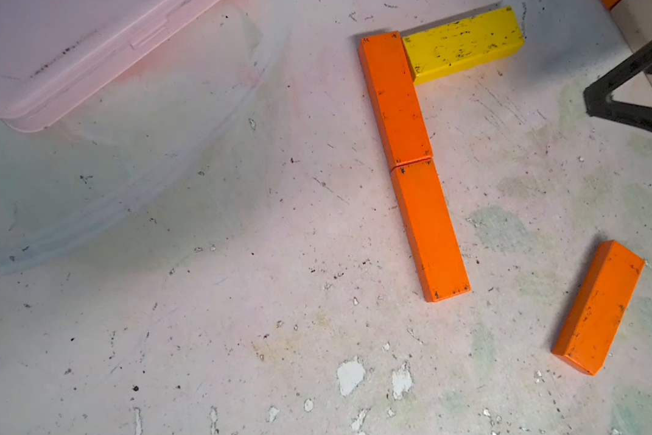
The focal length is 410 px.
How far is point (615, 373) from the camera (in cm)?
29.9
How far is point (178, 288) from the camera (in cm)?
26.1
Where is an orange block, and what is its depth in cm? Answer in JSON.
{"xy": [615, 270], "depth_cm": 29.2}
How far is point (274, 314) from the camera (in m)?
0.268
